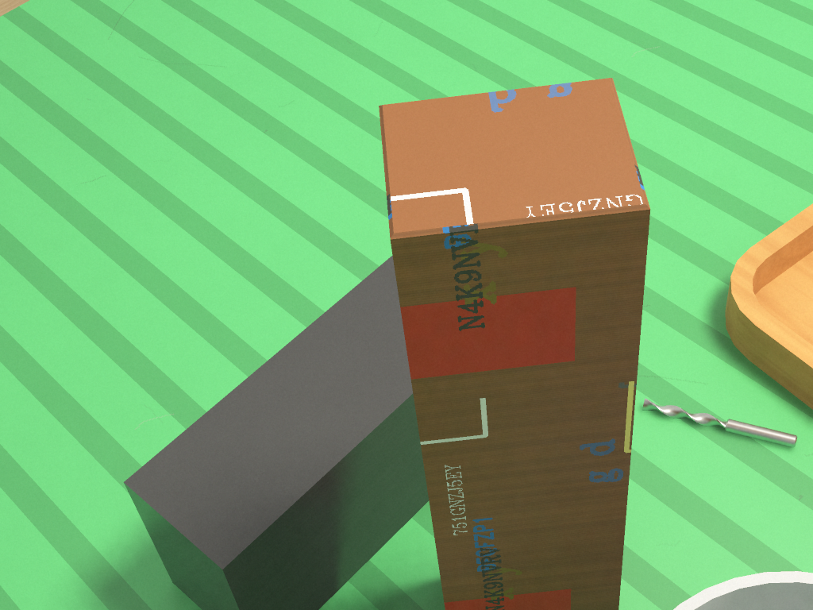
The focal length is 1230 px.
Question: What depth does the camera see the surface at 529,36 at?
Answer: 59.2 centimetres

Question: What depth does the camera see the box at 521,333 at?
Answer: 25.4 centimetres

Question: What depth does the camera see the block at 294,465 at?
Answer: 36.6 centimetres

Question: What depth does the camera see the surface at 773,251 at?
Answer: 46.1 centimetres

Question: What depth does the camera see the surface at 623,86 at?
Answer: 56.1 centimetres

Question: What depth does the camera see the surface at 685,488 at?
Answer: 42.1 centimetres

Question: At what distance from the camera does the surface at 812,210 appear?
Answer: 47.3 centimetres

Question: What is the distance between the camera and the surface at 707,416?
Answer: 43.4 centimetres

